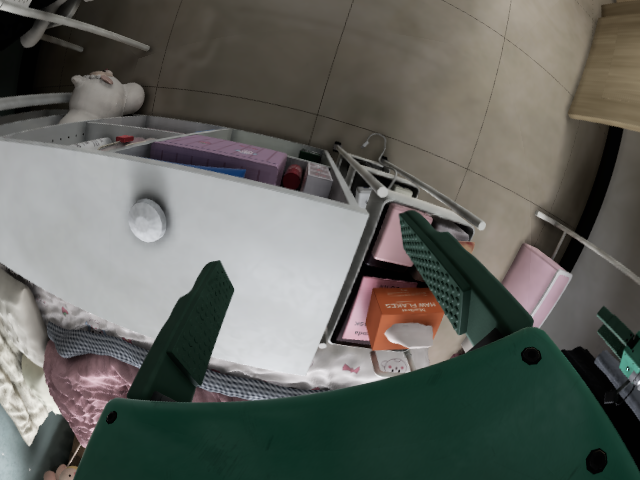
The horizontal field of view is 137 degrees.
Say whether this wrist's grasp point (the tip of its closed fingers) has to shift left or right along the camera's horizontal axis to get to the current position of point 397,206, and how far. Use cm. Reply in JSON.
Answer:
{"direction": "right", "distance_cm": 11.0}

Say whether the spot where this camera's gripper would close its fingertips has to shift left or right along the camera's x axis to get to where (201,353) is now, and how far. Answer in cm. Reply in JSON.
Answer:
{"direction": "left", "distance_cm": 4.6}

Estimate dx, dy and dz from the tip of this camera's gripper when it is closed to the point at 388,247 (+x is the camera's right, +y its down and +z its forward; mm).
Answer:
(102, 3, 227)

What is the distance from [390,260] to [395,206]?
8.2 centimetres

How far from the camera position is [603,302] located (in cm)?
86.8

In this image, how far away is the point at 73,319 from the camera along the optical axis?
2.472ft

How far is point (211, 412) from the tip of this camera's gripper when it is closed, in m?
0.107

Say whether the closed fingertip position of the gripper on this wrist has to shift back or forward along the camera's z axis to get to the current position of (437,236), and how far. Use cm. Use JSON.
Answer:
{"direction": "back", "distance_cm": 4.2}

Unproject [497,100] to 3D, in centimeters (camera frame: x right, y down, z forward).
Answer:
(77.2, -60.7, 87.9)

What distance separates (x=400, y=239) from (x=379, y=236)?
1.20 inches

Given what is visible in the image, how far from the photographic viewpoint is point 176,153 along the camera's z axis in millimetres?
395

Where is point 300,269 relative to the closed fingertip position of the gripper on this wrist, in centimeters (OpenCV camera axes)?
(-2.0, 3.0, 19.2)

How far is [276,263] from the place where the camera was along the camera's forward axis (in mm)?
333

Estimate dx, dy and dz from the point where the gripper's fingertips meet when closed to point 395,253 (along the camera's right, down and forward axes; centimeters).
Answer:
(11.4, 1.2, 23.2)

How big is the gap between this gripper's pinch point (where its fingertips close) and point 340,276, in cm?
20.5

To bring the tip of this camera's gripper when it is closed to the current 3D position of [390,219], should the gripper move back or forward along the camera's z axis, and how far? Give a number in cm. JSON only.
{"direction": "forward", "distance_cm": 21.0}

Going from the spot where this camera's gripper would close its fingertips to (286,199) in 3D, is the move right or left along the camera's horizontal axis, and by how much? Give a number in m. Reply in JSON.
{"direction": "left", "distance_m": 0.033}

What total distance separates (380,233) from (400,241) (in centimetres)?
3.1

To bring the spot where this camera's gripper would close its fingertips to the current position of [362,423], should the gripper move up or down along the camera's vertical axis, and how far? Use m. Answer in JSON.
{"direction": "down", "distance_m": 0.022}

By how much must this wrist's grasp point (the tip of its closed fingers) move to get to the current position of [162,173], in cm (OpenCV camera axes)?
(-18.4, -8.7, 13.1)
